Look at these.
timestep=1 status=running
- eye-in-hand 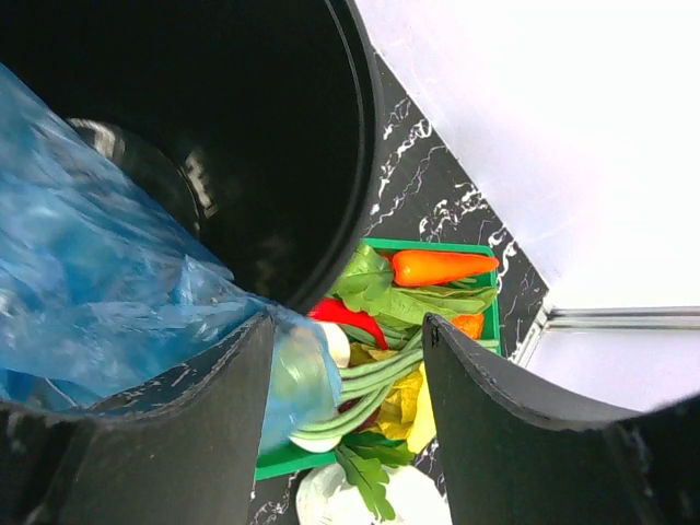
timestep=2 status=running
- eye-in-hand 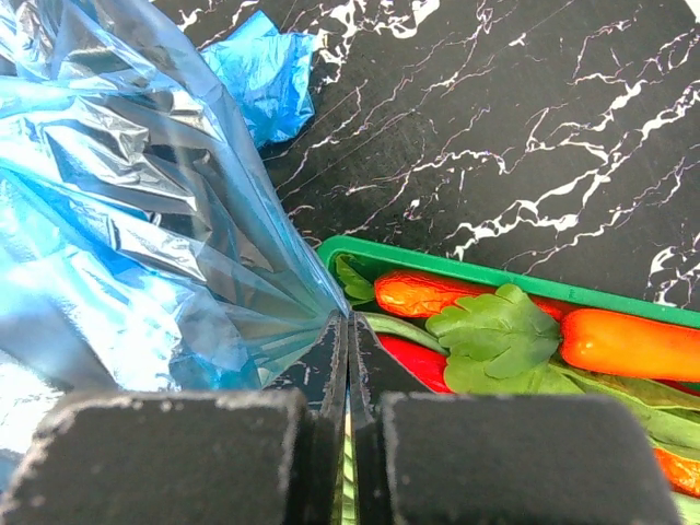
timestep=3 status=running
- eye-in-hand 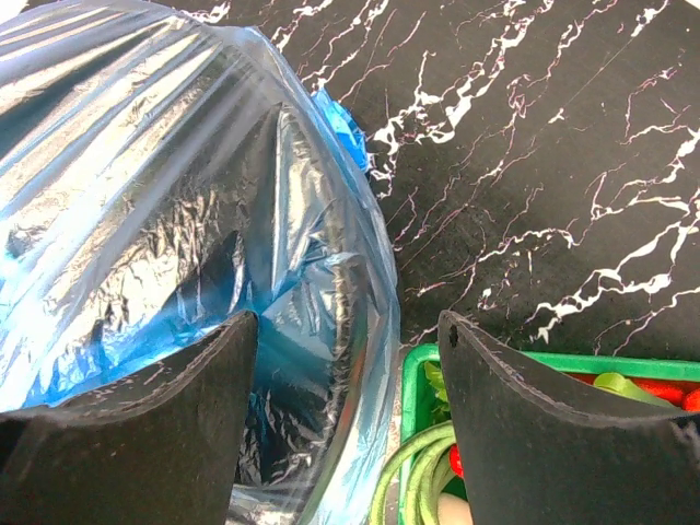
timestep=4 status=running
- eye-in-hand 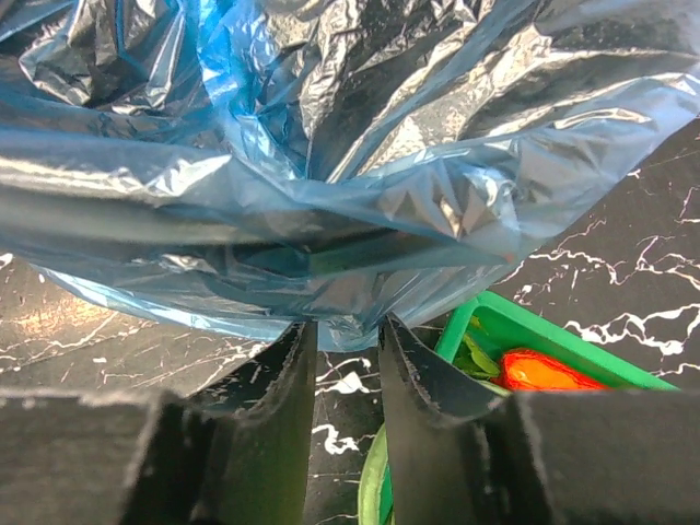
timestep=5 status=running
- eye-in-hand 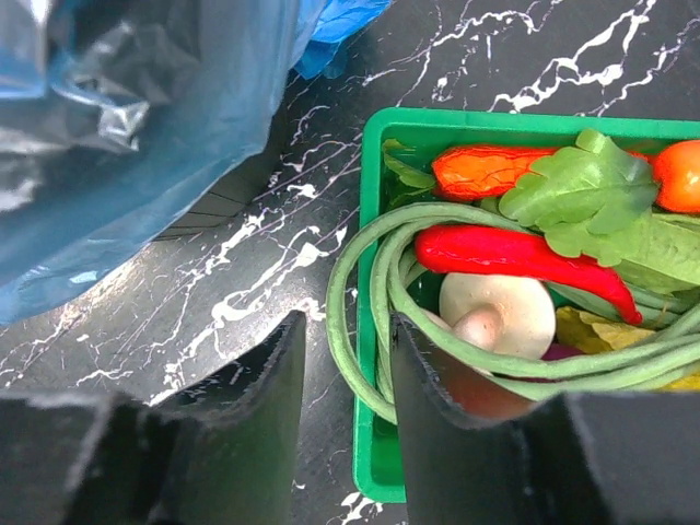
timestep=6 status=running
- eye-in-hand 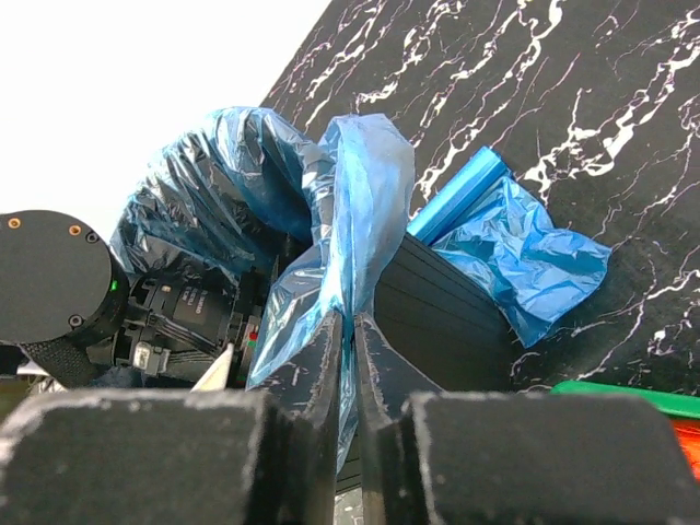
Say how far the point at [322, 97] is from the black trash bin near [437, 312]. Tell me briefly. roughly 47 centimetres
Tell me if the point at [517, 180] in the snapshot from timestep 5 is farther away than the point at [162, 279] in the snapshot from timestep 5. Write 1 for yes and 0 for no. 0
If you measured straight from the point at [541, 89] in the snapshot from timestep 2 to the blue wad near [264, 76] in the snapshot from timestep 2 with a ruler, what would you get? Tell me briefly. approx 23 centimetres
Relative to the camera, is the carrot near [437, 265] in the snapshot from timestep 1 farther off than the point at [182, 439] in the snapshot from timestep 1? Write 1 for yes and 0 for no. 1
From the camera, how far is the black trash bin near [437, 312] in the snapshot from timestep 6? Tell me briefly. Depth: 29 centimetres.
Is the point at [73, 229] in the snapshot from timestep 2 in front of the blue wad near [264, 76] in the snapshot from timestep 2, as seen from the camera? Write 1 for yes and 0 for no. 1
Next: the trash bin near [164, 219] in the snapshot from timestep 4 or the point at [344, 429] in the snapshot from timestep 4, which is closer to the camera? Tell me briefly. the trash bin near [164, 219] in the snapshot from timestep 4
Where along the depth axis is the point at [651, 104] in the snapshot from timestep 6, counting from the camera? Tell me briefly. I'd estimate 36 centimetres.
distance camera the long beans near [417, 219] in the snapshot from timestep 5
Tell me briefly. 26 centimetres from the camera.
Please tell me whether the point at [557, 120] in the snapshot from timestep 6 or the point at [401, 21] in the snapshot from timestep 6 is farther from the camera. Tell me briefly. The farther one is the point at [401, 21] in the snapshot from timestep 6.
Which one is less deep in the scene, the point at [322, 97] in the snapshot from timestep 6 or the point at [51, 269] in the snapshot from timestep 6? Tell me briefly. The point at [51, 269] in the snapshot from timestep 6 is closer to the camera.
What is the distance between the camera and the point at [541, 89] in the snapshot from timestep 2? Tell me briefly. Estimated at 37 centimetres.
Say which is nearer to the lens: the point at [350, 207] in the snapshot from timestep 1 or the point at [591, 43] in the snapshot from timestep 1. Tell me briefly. Pretty sure it's the point at [350, 207] in the snapshot from timestep 1.
